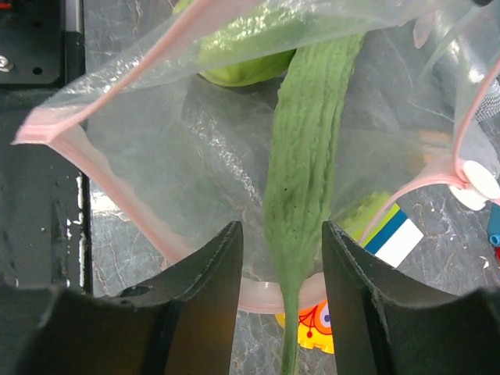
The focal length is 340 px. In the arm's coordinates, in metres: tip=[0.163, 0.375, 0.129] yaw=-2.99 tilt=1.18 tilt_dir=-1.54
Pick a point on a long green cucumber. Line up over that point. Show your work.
Long green cucumber: at (313, 87)
Spot straight below the gripper: (242, 250)
Gap right in the image ~ 0.027 m
Gap up in the image ~ 0.093 m
Image right, in the arm's axes = (cos(yaw), sin(yaw)) = (cos(-2.99), sin(-2.99)) = (-0.989, -0.151)
Image up, in the arm's axes = (-sin(yaw), cos(yaw)) = (0.151, -0.989)
Move = gap right * image right + gap up * image up = 0.027 * (-0.989, -0.151) + 0.093 * (0.151, -0.989) = (-0.013, -0.096) m
New position = tip + move = (0.163, 0.375) + (-0.013, -0.096) = (0.150, 0.279) m
Length of the move = sqrt((-0.013)**2 + (-0.096)**2) = 0.097 m
Lined up before the move (within 0.02 m)? 0.097 >= 0.02, so no
